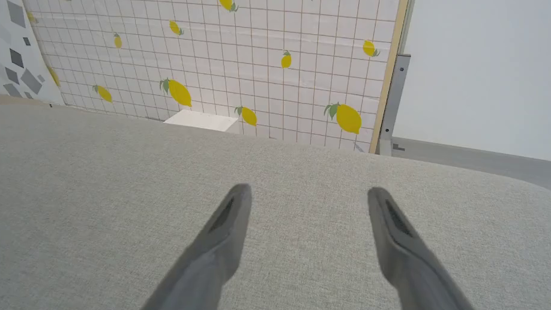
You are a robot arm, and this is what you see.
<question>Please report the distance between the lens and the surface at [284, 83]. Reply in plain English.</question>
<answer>I'd estimate 907 mm.</answer>
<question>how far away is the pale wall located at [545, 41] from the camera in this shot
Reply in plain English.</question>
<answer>Depth: 775 mm.</answer>
